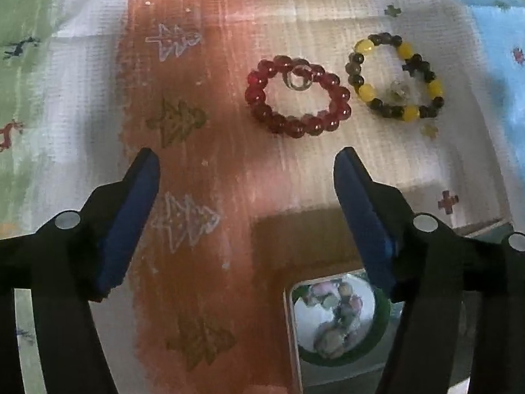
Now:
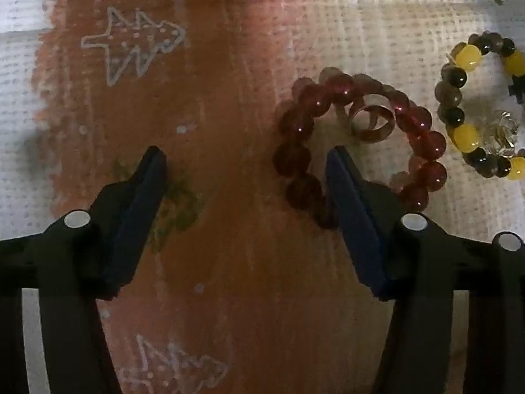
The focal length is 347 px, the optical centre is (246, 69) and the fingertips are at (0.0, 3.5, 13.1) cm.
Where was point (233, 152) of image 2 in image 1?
[225, 94]
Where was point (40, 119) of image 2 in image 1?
[119, 78]
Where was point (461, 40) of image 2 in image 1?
[362, 38]
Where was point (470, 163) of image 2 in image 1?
[372, 108]
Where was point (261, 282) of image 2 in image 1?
[239, 160]
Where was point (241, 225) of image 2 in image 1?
[228, 129]
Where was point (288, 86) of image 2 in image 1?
[255, 64]
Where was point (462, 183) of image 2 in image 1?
[368, 119]
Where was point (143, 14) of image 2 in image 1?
[178, 28]
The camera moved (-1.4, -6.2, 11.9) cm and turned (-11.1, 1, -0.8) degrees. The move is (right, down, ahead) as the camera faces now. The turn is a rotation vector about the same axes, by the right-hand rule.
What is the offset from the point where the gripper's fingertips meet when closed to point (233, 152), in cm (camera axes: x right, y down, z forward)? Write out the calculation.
Same point in image 1: (225, 94)
Lens distortion: small
Corrected for the turn = (225, 94) rotated by (11.1, -1, 0.8) degrees = (219, 26)
Shift in y = 26 - 152 = -126 px
Pixels from centre = 26 - 69 = -43 px
Depth = (focal length × move down - pixels from centre × move ahead) / shift = (347 × (-6.2) - (-43) × 11.9) / (-126) = (-2151.4 - (-511.7)) / (-126) = -1639.7 / (-126) = 13.0 cm
Right of the camera = (x - centre x) × depth / focal length = (233 - 246) × 13.0 / 347 = -0.5 cm
Down from the camera = (y - centre y) × depth / focal length = (152 - 69) × 13.0 / 347 = 3.1 cm
From the fingertips = (right, down, depth) - fingertips = (-0.5, 3.1, 13.0) - (0.0, 3.5, 13.1) = (-0.5, -0.4, -0.1) cm
Is that point where the fingertips would close? yes
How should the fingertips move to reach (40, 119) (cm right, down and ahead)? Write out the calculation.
Same point in image 1: (119, 78)
Lens distortion: large, but it has little effect on this depth
Corrected for the turn = (119, 78) rotated by (11.1, -1, 0.8) degrees = (111, 8)
Shift in y = 8 - 119 = -111 px
Pixels from centre = 8 - 69 = -61 px
Depth = (focal length × move down - pixels from centre × move ahead) / shift = (347 × (-6.2) - (-61) × 11.9) / (-111) = (-2151.4 - (-725.9)) / (-111) = -1425.5 / (-111) = 12.8 cm
Right of the camera ≈ -8.8 cm
Down from the camera ≈ 2.1 cm
From the fingertips = (right, down, depth) - fingertips = (-8.8, 2.1, 12.8) - (0.0, 3.5, 13.1) = (-8.8, -1.4, -0.3) cm
Is that point where the fingertips would close? no
